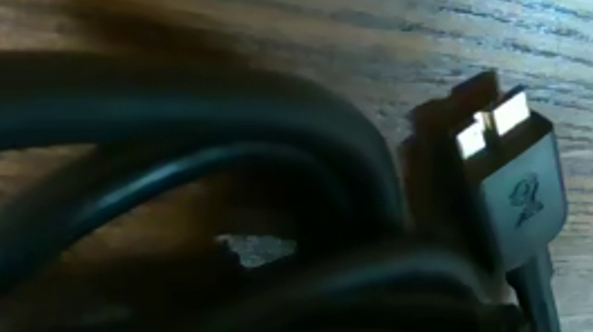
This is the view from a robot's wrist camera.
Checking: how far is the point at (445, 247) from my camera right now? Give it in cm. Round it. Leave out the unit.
9
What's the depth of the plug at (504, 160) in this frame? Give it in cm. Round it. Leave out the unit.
9
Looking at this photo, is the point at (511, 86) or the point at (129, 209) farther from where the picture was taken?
point at (511, 86)
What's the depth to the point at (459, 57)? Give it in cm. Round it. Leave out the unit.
9
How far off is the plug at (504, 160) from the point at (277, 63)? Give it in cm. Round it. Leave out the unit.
3
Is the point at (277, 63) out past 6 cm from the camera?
Yes.
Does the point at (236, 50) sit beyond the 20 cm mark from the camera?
No.
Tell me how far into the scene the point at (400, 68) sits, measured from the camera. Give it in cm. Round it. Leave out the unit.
9
